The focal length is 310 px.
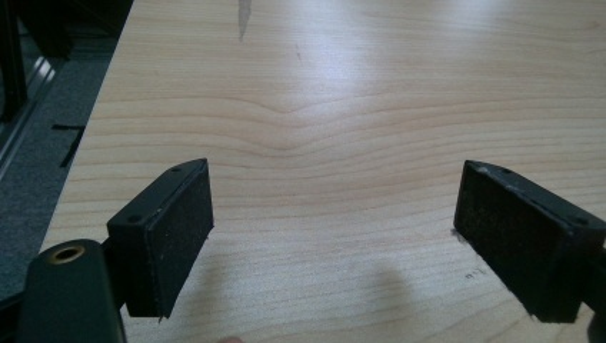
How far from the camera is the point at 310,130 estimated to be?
0.508ft

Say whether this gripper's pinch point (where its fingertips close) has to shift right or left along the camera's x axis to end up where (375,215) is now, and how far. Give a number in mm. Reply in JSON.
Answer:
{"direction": "right", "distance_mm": 21}

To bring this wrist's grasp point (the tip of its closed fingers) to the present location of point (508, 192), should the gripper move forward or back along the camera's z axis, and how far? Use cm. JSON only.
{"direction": "back", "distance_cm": 3.6}

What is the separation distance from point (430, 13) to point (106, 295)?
0.278 meters

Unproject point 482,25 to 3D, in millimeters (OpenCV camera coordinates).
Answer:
(142, -116, 244)

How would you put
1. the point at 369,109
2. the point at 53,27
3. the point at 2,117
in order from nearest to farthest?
the point at 369,109 → the point at 2,117 → the point at 53,27

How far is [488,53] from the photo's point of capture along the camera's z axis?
21.8 centimetres

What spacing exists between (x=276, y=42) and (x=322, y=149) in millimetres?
91

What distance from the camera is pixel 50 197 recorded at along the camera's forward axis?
904 millimetres

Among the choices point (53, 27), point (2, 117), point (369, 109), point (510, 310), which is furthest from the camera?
point (53, 27)

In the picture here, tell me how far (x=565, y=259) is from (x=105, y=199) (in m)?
0.144

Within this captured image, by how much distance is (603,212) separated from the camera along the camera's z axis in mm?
144

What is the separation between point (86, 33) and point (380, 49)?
1538mm

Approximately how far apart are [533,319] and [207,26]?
0.740ft

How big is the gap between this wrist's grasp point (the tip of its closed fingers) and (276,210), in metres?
0.026

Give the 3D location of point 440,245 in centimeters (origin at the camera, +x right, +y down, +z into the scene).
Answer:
(5.6, 3.0, 12.5)

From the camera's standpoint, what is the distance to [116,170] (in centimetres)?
12.9

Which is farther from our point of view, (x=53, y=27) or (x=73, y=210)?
(x=53, y=27)

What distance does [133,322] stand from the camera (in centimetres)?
9.7

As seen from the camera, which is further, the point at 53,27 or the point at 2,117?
the point at 53,27

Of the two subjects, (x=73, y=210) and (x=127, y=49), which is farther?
(x=127, y=49)

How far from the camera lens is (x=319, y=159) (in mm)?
145

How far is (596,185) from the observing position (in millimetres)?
154

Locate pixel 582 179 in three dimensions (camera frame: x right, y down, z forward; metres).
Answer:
(0.141, 0.004, 0.155)

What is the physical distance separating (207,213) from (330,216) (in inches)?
2.08

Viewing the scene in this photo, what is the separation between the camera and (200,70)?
0.569ft

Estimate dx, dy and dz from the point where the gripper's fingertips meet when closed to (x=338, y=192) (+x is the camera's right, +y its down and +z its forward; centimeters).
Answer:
(0.6, 0.1, 2.1)
